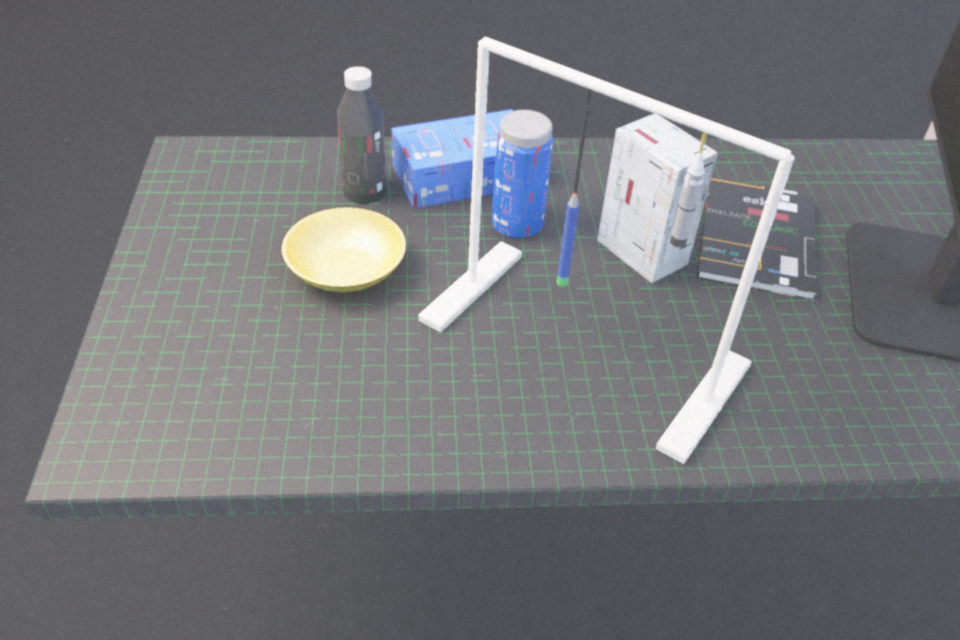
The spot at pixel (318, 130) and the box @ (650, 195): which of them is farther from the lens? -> The spot at pixel (318, 130)
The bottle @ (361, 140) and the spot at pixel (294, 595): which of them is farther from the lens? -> The spot at pixel (294, 595)
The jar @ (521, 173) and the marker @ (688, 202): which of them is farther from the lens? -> The jar
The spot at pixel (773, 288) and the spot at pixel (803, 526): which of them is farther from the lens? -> The spot at pixel (803, 526)
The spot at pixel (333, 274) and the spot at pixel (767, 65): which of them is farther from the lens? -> The spot at pixel (767, 65)
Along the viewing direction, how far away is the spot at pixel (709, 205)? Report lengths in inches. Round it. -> 45 in
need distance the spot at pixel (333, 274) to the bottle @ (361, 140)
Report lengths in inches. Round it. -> 7 in
